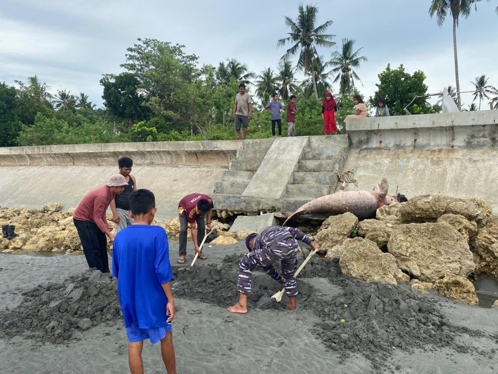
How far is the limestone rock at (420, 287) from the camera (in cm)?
415.6
